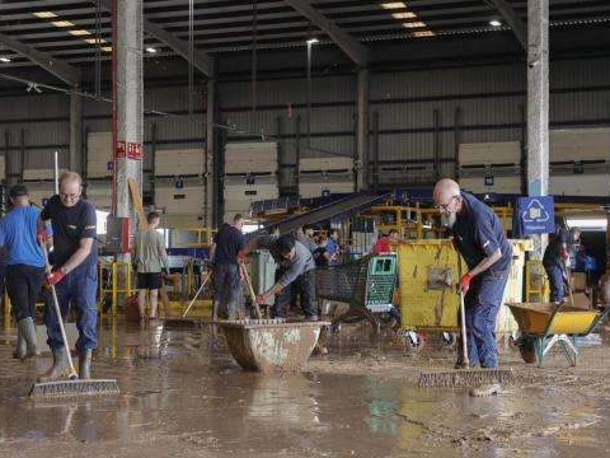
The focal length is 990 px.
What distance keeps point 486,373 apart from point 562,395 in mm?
603

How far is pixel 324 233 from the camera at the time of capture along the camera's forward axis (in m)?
21.1

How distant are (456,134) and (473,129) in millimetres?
560

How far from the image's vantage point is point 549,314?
8992 mm

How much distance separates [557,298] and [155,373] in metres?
8.27

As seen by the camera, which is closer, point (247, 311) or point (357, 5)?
point (247, 311)

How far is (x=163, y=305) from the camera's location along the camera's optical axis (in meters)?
18.2

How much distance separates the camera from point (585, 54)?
3060 cm

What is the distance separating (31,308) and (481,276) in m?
4.45

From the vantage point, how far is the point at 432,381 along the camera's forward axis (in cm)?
774

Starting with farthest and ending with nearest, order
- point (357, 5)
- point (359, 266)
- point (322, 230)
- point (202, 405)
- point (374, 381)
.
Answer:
point (357, 5), point (322, 230), point (359, 266), point (374, 381), point (202, 405)

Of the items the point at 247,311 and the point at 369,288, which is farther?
the point at 247,311

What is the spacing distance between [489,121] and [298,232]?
15.4 m

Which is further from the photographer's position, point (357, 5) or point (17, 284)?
point (357, 5)

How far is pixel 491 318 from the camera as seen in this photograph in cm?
804

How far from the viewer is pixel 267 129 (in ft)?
113

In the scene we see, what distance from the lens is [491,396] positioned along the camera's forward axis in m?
7.31

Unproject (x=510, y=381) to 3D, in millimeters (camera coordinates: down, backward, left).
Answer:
(1203, -7793, -1625)

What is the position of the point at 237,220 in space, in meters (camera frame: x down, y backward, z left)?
(-0.12, -14.08, 0.97)

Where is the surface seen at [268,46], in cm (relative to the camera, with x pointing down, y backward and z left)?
(-613, -3329, 122)

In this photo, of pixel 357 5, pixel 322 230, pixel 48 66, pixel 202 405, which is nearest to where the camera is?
pixel 202 405

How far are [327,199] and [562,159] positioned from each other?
947 centimetres

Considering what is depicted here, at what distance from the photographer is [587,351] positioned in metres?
11.2
